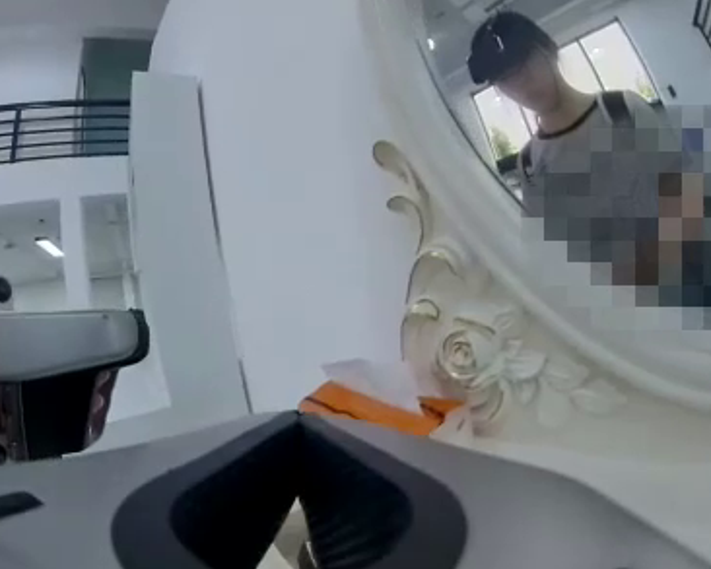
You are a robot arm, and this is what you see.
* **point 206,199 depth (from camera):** 0.823 meters
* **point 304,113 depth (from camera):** 0.401 meters
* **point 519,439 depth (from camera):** 0.252 meters
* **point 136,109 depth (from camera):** 0.706 meters
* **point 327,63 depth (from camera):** 0.341 meters
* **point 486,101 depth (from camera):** 0.223 meters
